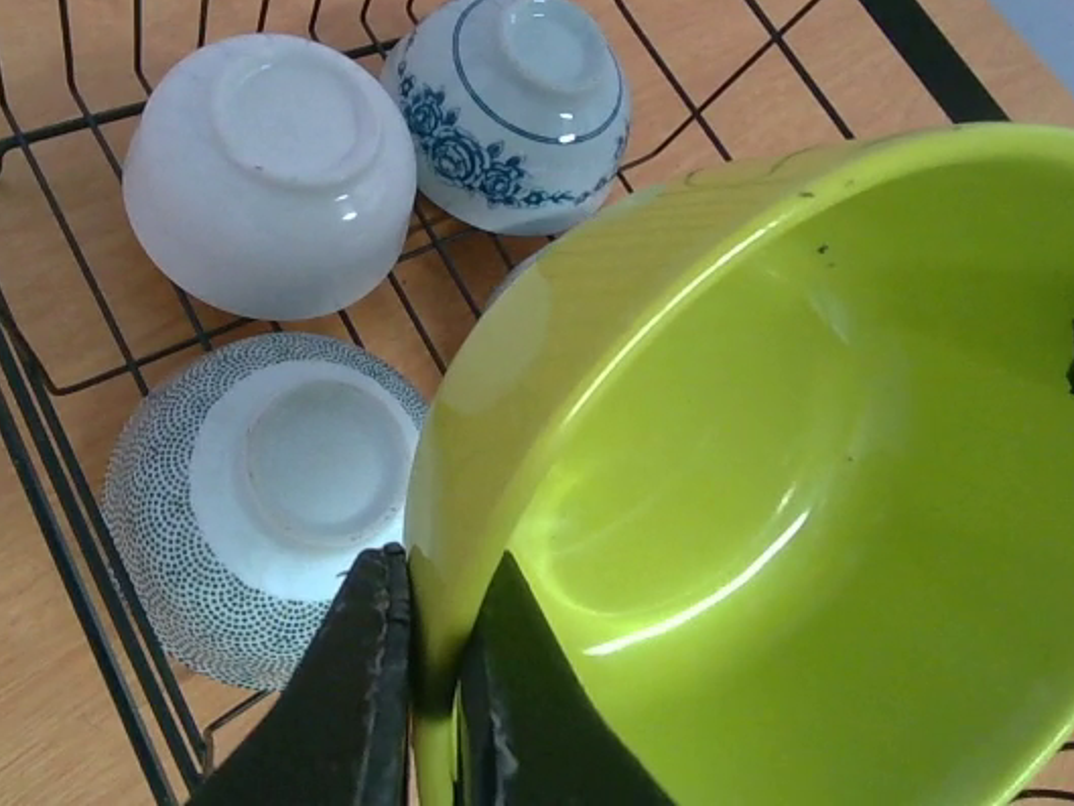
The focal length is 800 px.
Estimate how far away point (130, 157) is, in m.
0.28
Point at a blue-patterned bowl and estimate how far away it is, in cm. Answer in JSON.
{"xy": [510, 106], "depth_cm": 31.0}
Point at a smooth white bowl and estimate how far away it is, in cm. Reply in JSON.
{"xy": [271, 173], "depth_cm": 25.8}
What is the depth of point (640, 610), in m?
0.14
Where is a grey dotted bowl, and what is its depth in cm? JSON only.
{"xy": [279, 504], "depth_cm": 21.4}
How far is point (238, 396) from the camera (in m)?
0.23
